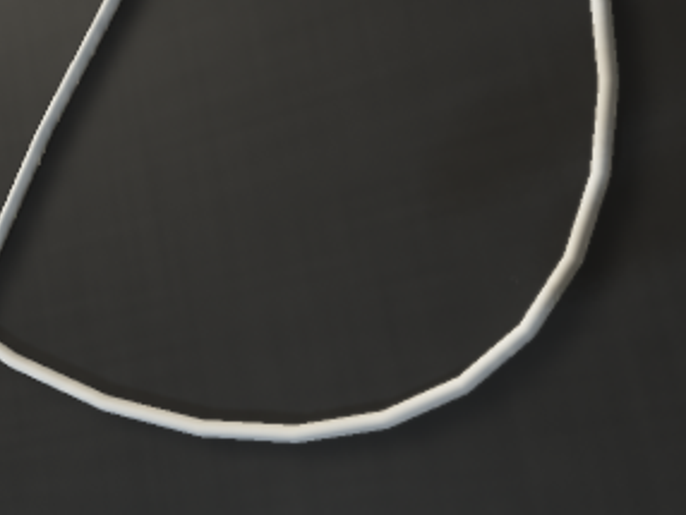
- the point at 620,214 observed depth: 6.9 inches
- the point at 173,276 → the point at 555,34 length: 3.8 inches
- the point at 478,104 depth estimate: 7.3 inches
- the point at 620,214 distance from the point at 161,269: 3.9 inches
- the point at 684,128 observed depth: 6.8 inches
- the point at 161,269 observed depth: 8.2 inches
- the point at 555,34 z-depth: 7.1 inches
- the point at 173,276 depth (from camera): 8.1 inches
